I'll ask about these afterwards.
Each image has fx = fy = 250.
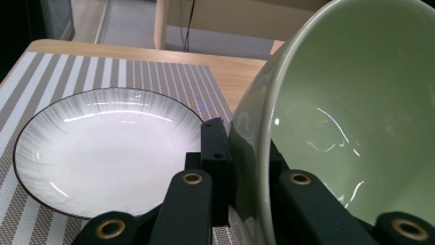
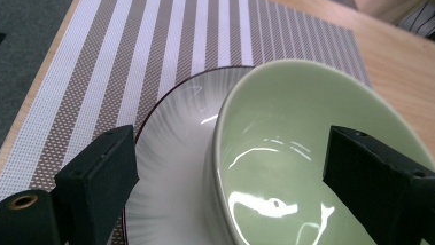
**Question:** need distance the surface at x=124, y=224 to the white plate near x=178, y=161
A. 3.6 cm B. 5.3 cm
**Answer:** B.

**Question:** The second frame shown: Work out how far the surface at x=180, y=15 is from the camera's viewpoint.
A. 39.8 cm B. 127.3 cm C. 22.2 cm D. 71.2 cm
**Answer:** C.

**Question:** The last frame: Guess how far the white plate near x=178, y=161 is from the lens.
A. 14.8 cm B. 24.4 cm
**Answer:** A.

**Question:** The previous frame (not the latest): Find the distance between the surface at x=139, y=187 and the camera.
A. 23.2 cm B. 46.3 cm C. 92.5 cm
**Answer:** A.

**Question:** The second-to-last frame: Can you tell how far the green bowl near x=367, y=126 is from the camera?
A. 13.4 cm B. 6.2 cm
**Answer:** A.

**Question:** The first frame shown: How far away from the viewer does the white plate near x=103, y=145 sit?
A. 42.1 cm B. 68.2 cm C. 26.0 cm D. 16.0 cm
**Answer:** C.

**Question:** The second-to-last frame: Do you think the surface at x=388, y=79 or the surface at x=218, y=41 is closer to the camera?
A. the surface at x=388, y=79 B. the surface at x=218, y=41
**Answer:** A.

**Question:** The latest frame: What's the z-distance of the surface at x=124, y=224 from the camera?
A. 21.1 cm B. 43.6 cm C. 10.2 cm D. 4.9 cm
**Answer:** C.

